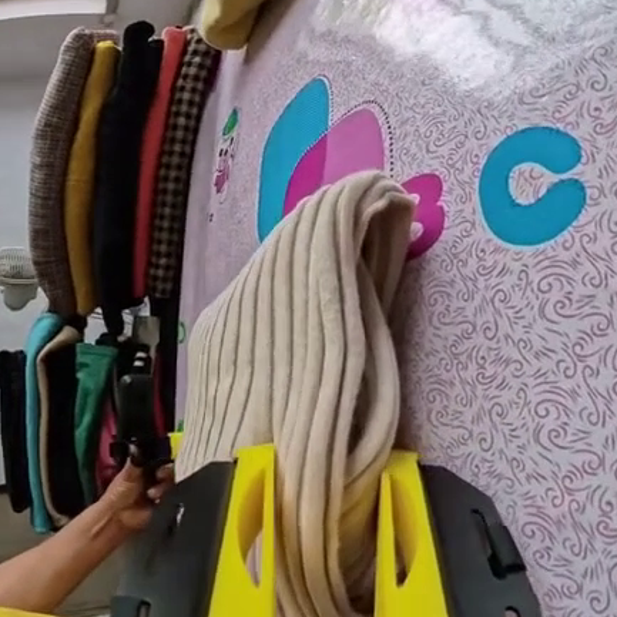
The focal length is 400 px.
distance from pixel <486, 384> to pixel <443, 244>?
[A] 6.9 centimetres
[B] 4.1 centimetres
[A]
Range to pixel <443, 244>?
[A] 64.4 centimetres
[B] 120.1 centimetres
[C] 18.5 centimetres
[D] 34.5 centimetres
[C]
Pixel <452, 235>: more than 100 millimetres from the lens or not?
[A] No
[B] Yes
[B]
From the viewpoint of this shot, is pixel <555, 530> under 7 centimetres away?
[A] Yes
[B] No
[B]
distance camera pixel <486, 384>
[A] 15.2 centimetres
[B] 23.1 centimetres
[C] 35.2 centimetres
[A]
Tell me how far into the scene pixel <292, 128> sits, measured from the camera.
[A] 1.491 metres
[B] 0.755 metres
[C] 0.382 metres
[C]
